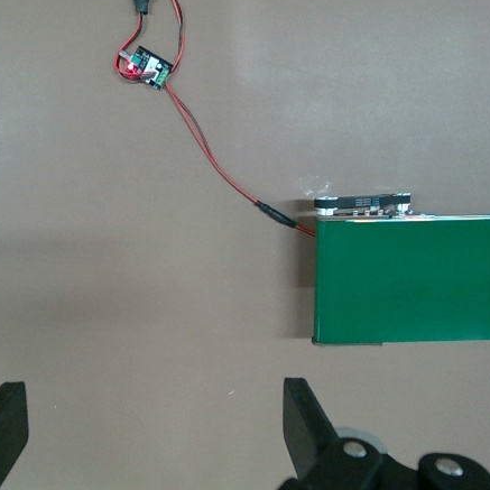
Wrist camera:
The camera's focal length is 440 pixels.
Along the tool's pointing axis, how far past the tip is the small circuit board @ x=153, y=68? 38.9 cm
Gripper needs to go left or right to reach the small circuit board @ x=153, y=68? Left
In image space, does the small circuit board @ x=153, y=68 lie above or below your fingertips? Above
